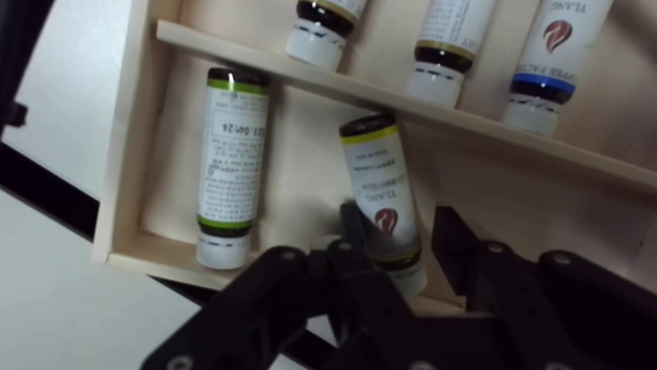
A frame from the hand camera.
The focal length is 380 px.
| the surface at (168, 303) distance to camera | 18.4 cm. |
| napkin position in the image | No napkin visible. |
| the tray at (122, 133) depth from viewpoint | 13.5 cm. |
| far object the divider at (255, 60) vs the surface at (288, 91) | The surface at (288, 91). |
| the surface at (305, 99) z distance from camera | 16.5 cm. |
